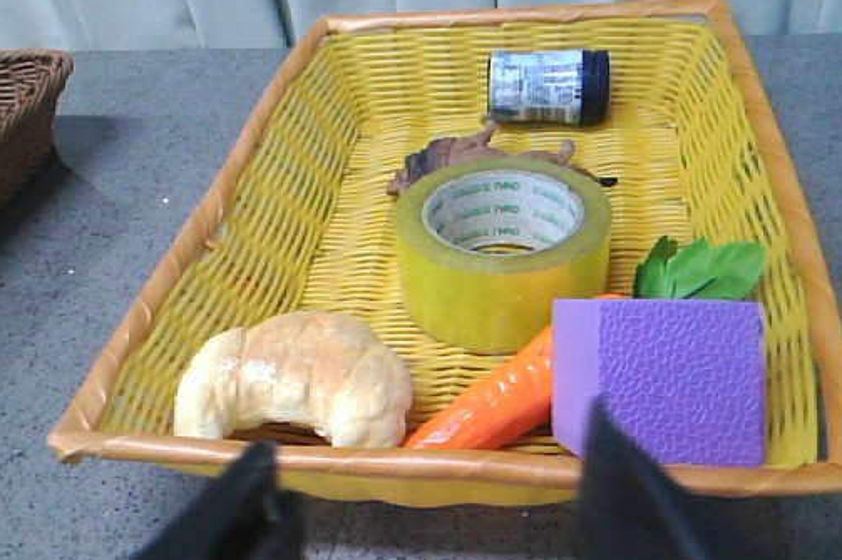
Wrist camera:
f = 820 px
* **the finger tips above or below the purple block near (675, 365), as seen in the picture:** below
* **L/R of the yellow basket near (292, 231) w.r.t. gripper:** left
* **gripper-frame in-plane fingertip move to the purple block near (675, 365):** right: 86 mm, down: 62 mm
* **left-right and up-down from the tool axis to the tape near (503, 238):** right: 43 mm, down: 78 mm
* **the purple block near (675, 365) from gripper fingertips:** 195 mm
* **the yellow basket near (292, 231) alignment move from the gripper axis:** left: 79 mm, down: 77 mm
